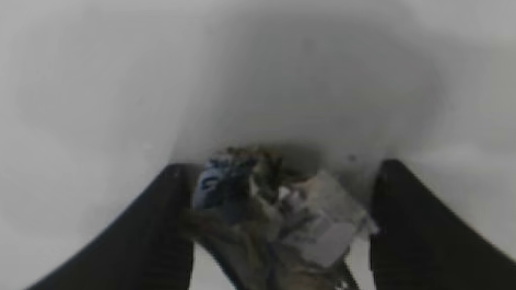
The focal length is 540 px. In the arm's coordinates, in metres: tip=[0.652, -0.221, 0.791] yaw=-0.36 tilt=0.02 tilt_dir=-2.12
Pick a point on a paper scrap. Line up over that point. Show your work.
Paper scrap: pixel (277, 234)
Going straight down, the gripper lands at: (278, 179)
Gap right in the picture: about -0.001 m
Gap up in the picture: about 0.005 m (measured in the arm's xy plane; from this camera angle, the point appears below the landing spot)
Picture right, in the arm's axes = (cos(yaw), sin(yaw)) = (cos(-0.36), sin(-0.36)) = (0.936, -0.352)
Picture up, in the arm's axes = (-sin(yaw), cos(yaw)) = (0.352, 0.936)
Move = gap right * picture right + gap up * picture up = -0.001 * (0.936, -0.352) + 0.005 * (0.352, 0.936) = (0.001, 0.005) m
Target = tip + move = (0.652, -0.221) + (0.001, 0.005) = (0.653, -0.216) m
Length of the move = sqrt(0.001^2 + 0.005^2) = 0.005 m
Lined up before the move (within 0.02 m)? 0.005 < 0.02, so yes
